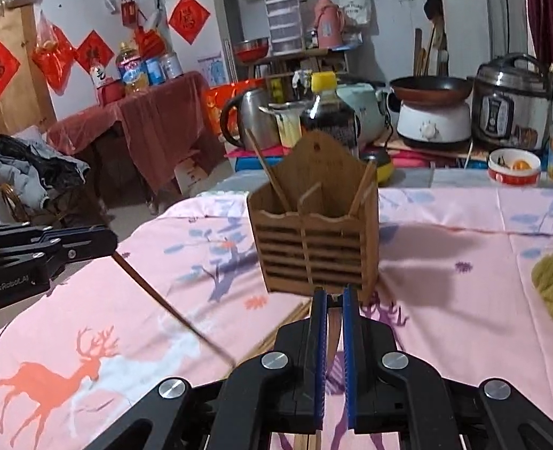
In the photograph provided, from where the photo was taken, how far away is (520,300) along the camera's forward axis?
303 millimetres

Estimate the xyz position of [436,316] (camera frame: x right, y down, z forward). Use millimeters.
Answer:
(175, 104, 326)

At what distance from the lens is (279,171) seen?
421 mm

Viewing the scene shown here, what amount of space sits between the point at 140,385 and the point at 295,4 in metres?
2.25

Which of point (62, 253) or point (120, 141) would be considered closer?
point (62, 253)

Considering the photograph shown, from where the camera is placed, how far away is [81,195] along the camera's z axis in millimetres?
1907

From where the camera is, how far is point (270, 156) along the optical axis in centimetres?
109.8

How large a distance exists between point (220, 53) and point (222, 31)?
0.18 meters

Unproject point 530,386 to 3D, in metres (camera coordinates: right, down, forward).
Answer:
(0.224, 0.155, 0.208)

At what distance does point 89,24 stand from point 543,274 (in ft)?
10.26

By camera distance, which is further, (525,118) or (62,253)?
(525,118)

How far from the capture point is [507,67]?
2.231 ft

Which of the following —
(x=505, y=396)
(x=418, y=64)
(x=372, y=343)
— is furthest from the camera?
(x=418, y=64)

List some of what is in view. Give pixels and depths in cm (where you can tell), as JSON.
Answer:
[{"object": "single chopstick", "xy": [173, 311]}, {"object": "slatted wooden utensil holder", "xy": [317, 245], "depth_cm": 37.3}]

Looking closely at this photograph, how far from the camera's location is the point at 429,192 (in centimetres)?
57.6

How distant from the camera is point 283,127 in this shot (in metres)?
1.08

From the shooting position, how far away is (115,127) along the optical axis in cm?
162.2

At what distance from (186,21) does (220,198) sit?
219.4cm
